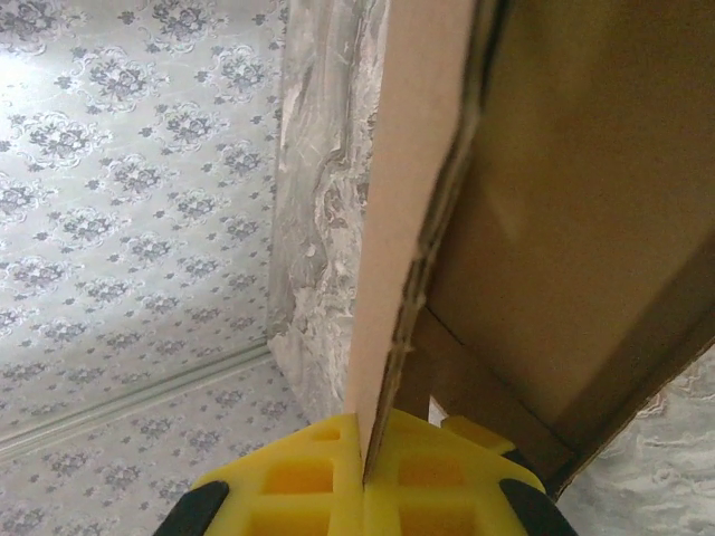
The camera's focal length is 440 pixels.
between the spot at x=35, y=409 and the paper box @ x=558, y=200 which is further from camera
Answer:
The spot at x=35, y=409.
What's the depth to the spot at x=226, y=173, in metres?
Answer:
0.573 metres.
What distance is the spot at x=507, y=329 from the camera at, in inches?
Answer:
10.1 inches.
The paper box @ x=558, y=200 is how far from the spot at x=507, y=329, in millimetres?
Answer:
85 millimetres.
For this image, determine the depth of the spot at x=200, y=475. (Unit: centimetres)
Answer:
70.5 centimetres.
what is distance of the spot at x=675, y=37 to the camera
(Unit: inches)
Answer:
6.1 inches.
